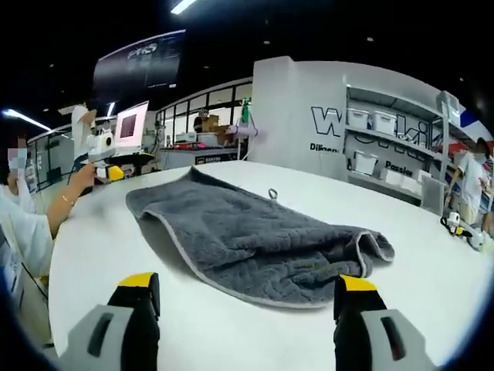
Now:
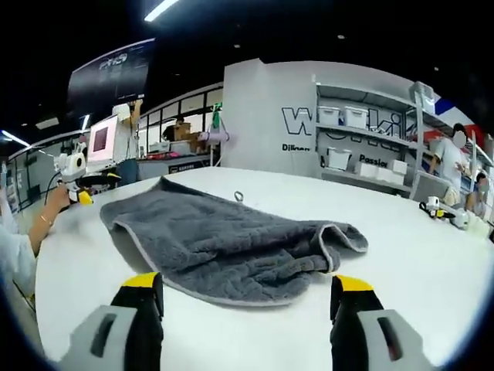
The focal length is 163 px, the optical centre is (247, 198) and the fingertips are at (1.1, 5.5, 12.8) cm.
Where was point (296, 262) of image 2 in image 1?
[333, 266]
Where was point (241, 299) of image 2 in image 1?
[281, 300]
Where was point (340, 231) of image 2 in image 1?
[373, 239]
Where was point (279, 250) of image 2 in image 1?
[315, 253]
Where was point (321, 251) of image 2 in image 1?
[357, 258]
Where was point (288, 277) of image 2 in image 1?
[324, 280]
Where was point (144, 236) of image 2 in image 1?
[181, 229]
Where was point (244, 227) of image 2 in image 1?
[283, 227]
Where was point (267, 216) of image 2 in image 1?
[302, 216]
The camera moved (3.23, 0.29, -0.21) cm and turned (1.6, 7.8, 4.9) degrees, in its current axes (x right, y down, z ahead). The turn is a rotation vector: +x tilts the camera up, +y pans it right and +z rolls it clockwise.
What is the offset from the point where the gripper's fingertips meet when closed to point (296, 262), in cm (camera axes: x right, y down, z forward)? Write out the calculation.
In image 1: (333, 266)
Lens distortion: too large to triangulate
Estimated depth ≈ 19.2 cm
Right of the camera ≈ 6.3 cm
Down from the camera ≈ 8.2 cm
Offset = (right, down, depth) - fingertips = (6.3, 8.2, 19.2) - (1.1, 5.5, 12.8) = (5.2, 2.7, 6.4) cm
Between the fingers? no
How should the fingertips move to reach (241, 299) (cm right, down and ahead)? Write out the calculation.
In image 1: (281, 300)
Lens distortion: too large to triangulate
Estimated depth ≈ 16.0 cm
Right of the camera ≈ -0.6 cm
Down from the camera ≈ 11.4 cm
Offset = (right, down, depth) - fingertips = (-0.6, 11.4, 16.0) - (1.1, 5.5, 12.8) = (-1.7, 5.9, 3.2) cm
Between the fingers? no
